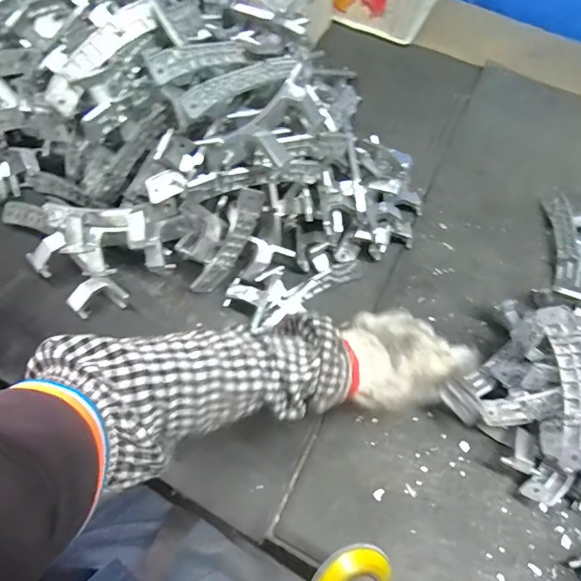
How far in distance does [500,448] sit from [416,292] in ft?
0.684

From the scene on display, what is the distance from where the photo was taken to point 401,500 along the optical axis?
0.451 m

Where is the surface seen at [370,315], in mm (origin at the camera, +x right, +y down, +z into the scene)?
(84, 27, 451)

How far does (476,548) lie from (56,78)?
651mm

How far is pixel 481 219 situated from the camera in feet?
2.013

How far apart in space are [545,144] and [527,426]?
46.7 centimetres

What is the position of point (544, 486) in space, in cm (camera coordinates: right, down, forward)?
(26.2, 20.2, 44.1)

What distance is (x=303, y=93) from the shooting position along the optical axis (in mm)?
439

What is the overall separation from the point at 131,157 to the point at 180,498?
15.15 inches

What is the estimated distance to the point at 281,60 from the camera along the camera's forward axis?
1.568ft

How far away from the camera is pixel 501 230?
60.3 centimetres

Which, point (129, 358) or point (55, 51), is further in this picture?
point (55, 51)

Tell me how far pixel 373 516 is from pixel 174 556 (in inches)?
8.02

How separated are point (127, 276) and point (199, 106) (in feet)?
0.786

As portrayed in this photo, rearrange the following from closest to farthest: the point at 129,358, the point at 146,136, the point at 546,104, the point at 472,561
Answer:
the point at 129,358, the point at 472,561, the point at 146,136, the point at 546,104

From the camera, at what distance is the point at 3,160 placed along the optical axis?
1.981 feet

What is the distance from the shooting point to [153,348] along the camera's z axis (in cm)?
33.0

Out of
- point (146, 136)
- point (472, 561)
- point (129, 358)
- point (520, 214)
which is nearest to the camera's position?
point (129, 358)

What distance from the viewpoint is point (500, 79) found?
28.14 inches

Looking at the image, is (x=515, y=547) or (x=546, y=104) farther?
(x=546, y=104)

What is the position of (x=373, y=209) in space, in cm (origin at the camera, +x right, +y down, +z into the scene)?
(10.5, -10.2, 53.8)

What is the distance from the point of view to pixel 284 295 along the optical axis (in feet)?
1.728

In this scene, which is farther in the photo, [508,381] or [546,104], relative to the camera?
[546,104]
